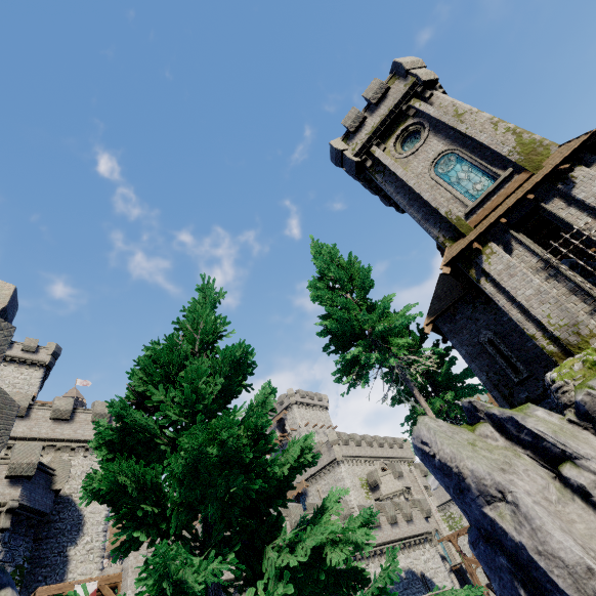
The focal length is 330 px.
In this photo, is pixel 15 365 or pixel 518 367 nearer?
pixel 518 367

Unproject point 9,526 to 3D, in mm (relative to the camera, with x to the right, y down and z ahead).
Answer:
(-16029, 12717, 18770)

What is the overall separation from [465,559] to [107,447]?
49499mm

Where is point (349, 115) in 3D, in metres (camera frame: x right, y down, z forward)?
(3.69, -12.99, 22.91)

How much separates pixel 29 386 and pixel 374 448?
1922 inches

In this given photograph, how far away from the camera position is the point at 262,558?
4.81 metres

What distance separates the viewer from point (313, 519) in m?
6.02

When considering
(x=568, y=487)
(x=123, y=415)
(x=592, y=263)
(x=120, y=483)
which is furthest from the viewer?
(x=592, y=263)

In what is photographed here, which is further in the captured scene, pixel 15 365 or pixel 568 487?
pixel 15 365

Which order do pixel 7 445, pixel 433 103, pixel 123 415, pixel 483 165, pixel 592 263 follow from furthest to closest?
pixel 7 445 → pixel 433 103 → pixel 483 165 → pixel 592 263 → pixel 123 415

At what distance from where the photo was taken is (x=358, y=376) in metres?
15.6

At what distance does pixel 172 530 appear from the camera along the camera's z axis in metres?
4.34

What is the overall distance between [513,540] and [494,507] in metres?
0.77

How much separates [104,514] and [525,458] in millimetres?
29094

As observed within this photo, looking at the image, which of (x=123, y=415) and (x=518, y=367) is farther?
(x=518, y=367)

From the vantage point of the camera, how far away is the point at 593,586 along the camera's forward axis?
20.4 feet

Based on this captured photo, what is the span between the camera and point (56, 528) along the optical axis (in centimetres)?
2321

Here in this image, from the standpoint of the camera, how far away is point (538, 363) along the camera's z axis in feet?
44.9

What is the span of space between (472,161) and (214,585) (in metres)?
17.9

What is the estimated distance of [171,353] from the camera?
21.0 feet

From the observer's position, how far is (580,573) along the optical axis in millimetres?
6407

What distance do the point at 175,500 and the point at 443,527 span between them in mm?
54978

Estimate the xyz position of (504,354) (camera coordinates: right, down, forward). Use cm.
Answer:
(928, 253, 1464)
